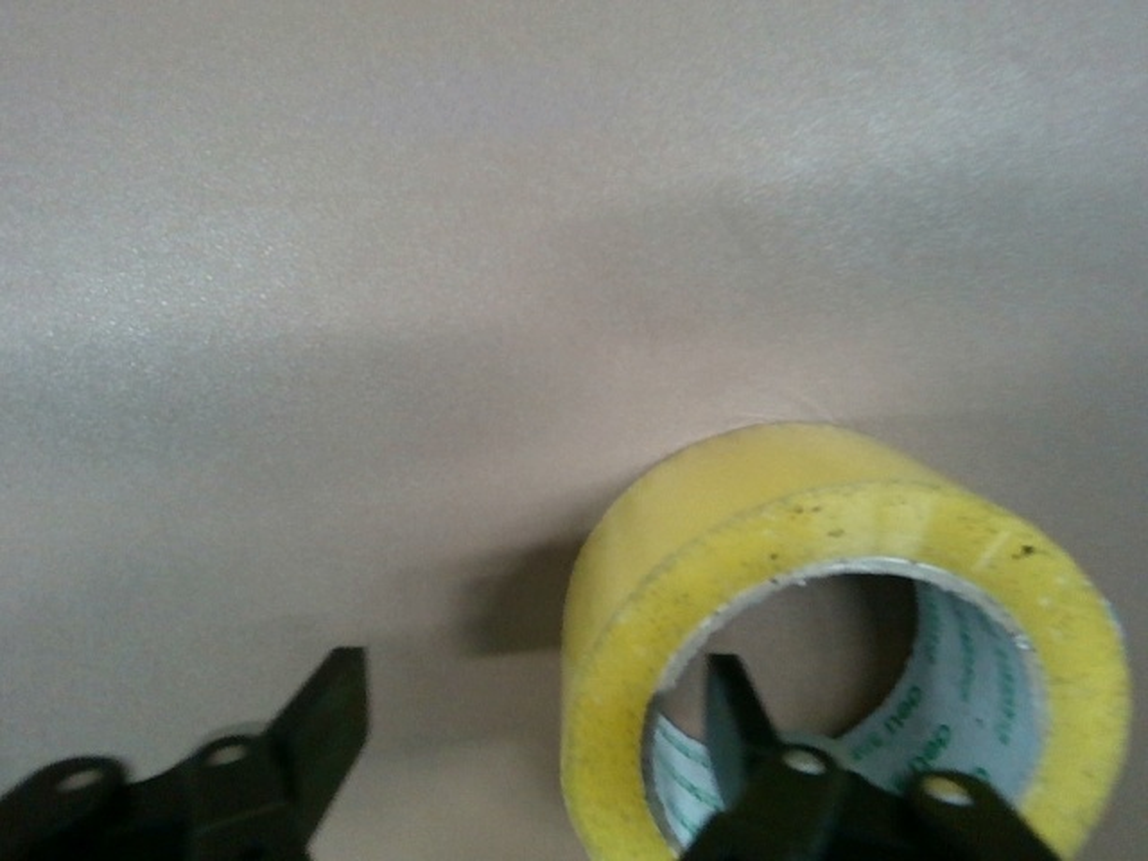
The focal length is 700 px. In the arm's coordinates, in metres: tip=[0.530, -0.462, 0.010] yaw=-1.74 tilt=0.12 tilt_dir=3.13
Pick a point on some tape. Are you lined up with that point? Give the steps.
Tape: at (628, 592)
Where the gripper would land: (538, 671)
Gap right in the picture: about 0.019 m
Gap up in the picture: about 0.044 m
Picture right, in the arm's axes = (cos(yaw), sin(yaw)) = (cos(-1.74), sin(-1.74)) = (-0.168, -0.986)
Picture up, in the arm's axes = (-sin(yaw), cos(yaw)) = (0.986, -0.168)
Move = gap right * picture right + gap up * picture up = 0.019 * (-0.168, -0.986) + 0.044 * (0.986, -0.168) = (0.040, -0.026) m
Goal = tip + move = (0.530, -0.462) + (0.040, -0.026) = (0.570, -0.488) m
Length of the move = sqrt(0.040^2 + (-0.026)^2) = 0.048 m
Lined up (within 0.02 m)? 0.048 >= 0.02, so no
